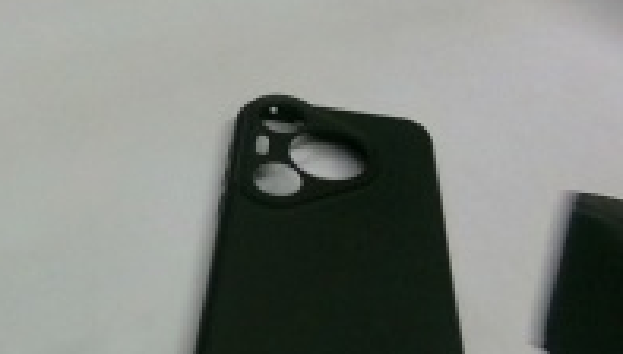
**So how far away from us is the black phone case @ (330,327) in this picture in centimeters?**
approximately 20.9 centimeters

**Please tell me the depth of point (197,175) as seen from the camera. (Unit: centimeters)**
approximately 26.0 centimeters

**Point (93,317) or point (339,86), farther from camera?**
point (339,86)

